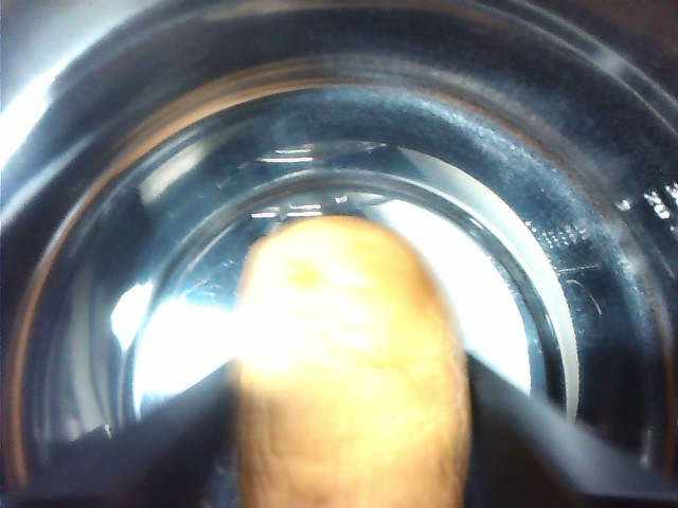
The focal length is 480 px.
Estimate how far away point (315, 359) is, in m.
0.094
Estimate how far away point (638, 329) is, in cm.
13.1
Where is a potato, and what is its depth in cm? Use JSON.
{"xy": [354, 413], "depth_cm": 9.0}
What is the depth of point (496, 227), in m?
0.156
